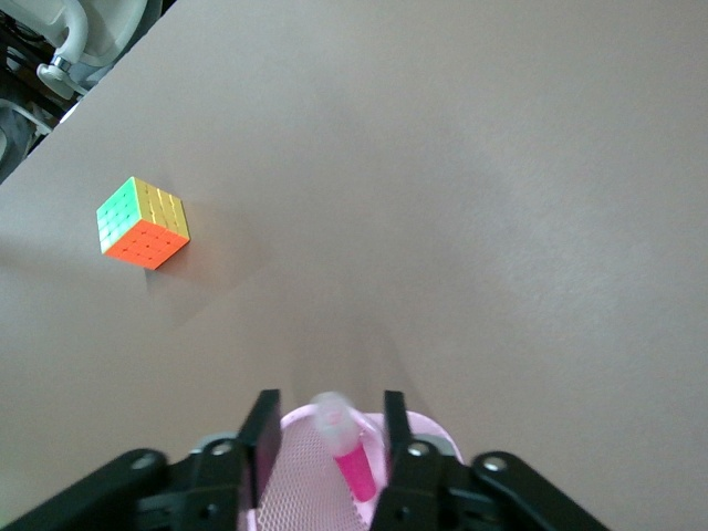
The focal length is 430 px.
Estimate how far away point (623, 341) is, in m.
0.235
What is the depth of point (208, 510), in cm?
8.6
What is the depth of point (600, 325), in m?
0.243
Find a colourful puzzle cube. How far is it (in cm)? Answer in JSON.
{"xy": [144, 224], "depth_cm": 40.1}
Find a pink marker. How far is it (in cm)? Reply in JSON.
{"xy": [354, 470], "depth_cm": 21.4}
